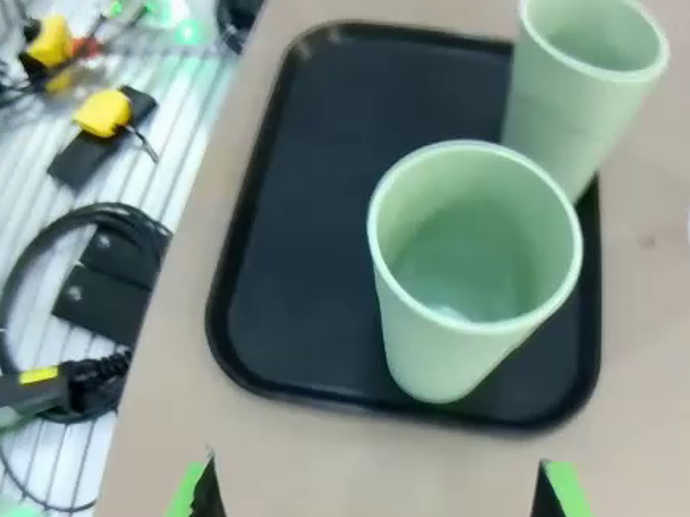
Let me check the distance from the spot at 214,56 to the spot at 208,408. (in inches) Tell me briefly.
I'd say 20.0 in.
Looking at this photo, what's the depth of the spot at 396,203 (inches)? Tell me briefly.
I'd say 9.6 in.
Judging from the image, how far is the spot at 396,203 from the spot at 537,377 (inches)? Tell me briefly.
Roughly 7.0 in in a straight line.
what is distance of the spot at 214,56 to the camera
(in inches) Tell me briefly.
27.6 in from the camera.
